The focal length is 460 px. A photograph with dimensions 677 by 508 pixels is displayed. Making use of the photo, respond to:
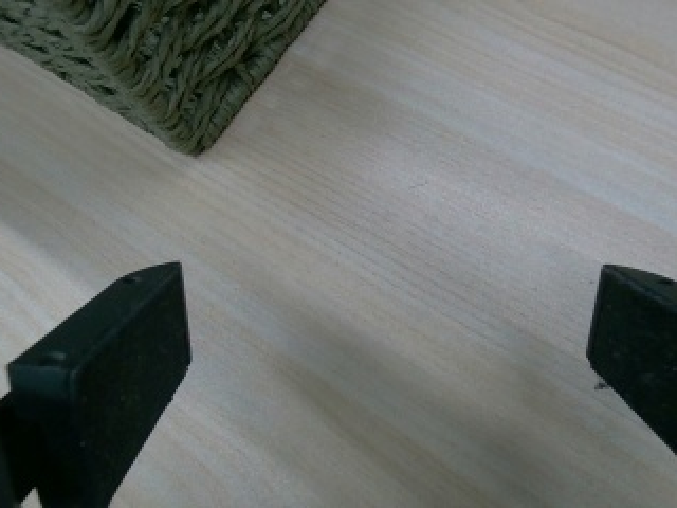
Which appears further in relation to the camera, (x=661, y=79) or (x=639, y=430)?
(x=661, y=79)

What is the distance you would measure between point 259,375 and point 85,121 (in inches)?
4.19

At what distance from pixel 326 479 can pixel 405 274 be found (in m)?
0.057

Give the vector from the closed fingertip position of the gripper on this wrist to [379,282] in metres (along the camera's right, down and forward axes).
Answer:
(0.000, 0.001, 0.015)

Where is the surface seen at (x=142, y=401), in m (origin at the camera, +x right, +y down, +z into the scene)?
(-0.031, 0.023, 0.073)

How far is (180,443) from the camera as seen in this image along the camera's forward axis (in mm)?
124

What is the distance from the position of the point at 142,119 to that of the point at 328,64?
60 mm

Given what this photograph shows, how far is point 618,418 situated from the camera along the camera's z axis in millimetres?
109

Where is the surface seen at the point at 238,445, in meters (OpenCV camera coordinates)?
(-0.026, 0.050, 0.121)

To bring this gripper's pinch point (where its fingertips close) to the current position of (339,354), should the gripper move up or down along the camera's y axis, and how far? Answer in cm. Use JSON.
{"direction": "down", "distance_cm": 2.1}

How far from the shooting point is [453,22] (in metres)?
0.146

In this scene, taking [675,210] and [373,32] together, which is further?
[373,32]

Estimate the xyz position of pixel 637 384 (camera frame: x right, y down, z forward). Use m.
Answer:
(0.053, 0.023, 0.080)

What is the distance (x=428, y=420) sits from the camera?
11.6 cm

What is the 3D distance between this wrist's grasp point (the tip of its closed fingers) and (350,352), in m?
0.024

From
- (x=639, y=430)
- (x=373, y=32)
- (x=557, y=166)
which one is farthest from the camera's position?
(x=373, y=32)

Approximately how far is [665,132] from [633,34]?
33 mm

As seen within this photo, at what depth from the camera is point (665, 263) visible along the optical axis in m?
0.117

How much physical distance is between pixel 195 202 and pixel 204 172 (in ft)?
0.033

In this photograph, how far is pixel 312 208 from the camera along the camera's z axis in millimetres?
136

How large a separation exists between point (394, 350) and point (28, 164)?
5.37 inches

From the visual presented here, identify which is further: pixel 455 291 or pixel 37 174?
pixel 37 174

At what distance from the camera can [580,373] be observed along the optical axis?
113 millimetres

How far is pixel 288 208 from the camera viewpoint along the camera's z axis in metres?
0.137

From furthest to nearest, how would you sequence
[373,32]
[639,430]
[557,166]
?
[373,32]
[557,166]
[639,430]

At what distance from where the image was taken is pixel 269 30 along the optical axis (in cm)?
14.1

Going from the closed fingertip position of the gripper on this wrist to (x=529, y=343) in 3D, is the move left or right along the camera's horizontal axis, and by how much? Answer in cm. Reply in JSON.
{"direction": "right", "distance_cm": 3.8}
